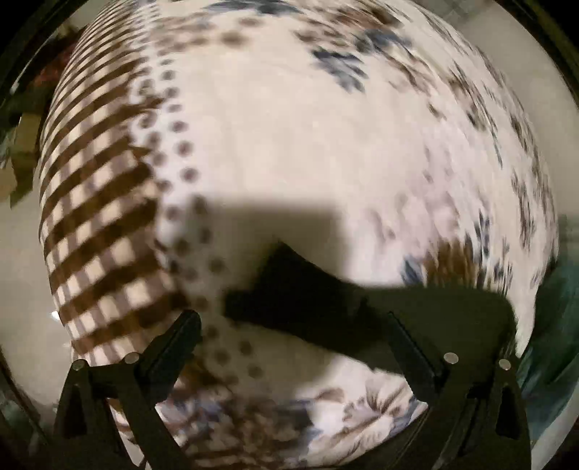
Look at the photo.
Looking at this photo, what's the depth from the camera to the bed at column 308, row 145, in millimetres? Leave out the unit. 139
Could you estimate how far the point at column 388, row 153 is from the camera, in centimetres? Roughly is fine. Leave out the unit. 16
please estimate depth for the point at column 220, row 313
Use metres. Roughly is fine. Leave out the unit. 0.13
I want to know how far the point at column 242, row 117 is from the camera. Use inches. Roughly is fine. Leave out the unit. 5
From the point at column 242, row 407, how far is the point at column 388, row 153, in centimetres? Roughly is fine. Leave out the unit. 23
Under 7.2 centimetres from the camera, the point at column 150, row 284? no
